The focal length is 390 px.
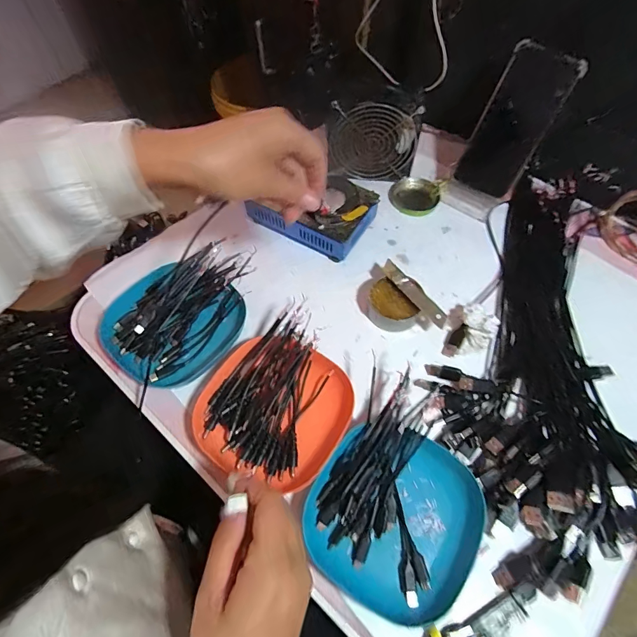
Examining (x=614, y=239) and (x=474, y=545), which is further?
(x=614, y=239)

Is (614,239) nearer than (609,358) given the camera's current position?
No

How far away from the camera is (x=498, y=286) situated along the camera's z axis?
0.463 m

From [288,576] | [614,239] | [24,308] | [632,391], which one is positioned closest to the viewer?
[288,576]

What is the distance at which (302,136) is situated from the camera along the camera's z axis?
0.298 m

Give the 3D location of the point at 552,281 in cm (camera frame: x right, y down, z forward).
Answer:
(28.6, -4.5, 47.6)

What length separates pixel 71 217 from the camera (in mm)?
281

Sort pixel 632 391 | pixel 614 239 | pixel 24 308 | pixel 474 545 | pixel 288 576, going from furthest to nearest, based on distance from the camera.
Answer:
pixel 24 308 > pixel 614 239 > pixel 632 391 > pixel 474 545 > pixel 288 576

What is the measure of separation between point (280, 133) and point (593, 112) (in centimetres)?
41.5

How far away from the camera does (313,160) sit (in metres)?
0.315

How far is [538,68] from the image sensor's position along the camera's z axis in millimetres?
447

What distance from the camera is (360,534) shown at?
1.124 feet

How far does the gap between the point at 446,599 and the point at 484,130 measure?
0.513 m

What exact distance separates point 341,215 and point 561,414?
31.4 cm

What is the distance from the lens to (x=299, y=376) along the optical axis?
398mm

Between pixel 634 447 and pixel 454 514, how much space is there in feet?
0.597

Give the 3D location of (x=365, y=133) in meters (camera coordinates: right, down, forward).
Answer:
(0.060, -0.235, 0.494)

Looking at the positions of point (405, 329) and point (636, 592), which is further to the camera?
point (636, 592)

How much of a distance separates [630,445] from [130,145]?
49.4 centimetres

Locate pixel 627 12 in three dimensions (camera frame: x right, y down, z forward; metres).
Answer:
(0.314, -0.312, 0.396)

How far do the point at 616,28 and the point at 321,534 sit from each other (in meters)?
0.585

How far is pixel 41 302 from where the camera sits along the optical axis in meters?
0.672

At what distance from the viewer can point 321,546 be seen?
338mm
